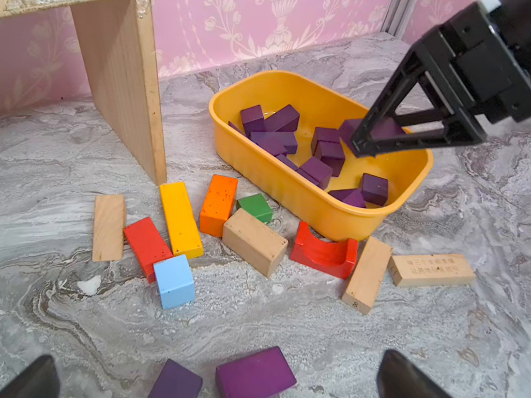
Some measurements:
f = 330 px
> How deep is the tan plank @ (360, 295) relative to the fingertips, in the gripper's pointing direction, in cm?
I'd say 15.8 centimeters.
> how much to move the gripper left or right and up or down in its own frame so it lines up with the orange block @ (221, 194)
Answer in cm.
Move the gripper 0.2 centimeters right and 8.2 centimeters down.
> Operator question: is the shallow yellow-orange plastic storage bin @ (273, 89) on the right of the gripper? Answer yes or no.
yes
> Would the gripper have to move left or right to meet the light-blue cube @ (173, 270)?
Left, no doubt.
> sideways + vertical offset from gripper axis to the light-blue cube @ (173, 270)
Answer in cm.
Shift 4.1 centimeters left and 10.7 centimeters down.
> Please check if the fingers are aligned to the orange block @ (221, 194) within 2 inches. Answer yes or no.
no
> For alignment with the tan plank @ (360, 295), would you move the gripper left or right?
My answer: right.
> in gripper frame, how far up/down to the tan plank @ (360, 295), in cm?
The up/down move of the end effector in its own frame that lines it up with the tan plank @ (360, 295) is 13.1 centimeters down.
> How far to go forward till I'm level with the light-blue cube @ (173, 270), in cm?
Approx. 16.1 centimeters.
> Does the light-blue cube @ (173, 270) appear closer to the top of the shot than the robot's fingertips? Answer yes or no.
Yes.
